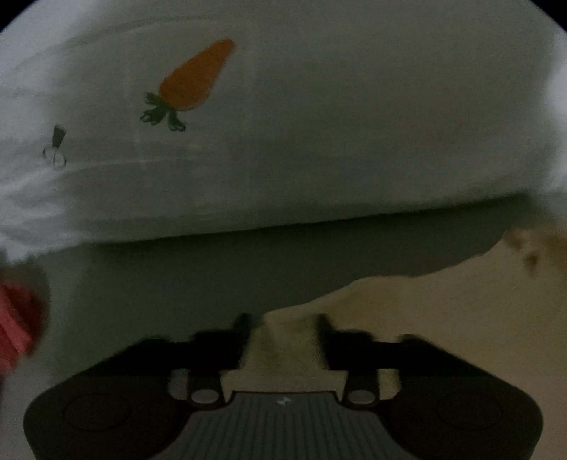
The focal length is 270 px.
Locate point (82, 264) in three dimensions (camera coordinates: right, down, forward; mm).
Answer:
(-245, 12, 253)

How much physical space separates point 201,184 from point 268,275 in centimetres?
9.2

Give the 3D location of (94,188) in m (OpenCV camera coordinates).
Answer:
(-0.142, -0.049, 0.156)

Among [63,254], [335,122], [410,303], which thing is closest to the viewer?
[335,122]

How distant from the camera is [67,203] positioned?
0.531 ft

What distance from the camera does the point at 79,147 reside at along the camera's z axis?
0.127 metres

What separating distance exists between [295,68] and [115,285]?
247 mm

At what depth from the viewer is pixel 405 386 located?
0.060 meters

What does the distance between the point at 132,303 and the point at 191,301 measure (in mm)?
62

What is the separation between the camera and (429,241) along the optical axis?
0.232 metres

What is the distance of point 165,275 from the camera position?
23.2 cm

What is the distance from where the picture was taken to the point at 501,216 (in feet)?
0.817

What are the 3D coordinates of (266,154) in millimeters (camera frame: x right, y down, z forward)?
(-12, -65, 165)

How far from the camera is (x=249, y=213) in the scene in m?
0.211

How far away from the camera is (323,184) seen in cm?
19.5

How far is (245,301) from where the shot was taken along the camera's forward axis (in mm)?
206

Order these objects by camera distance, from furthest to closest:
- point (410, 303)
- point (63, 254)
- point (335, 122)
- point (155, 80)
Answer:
point (63, 254), point (410, 303), point (335, 122), point (155, 80)

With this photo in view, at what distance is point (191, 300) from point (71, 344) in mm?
138

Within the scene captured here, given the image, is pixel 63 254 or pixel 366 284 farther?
pixel 63 254

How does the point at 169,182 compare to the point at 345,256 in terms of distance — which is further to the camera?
the point at 345,256

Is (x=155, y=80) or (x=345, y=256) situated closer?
(x=155, y=80)

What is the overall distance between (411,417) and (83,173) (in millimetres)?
220

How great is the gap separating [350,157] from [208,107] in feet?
0.333
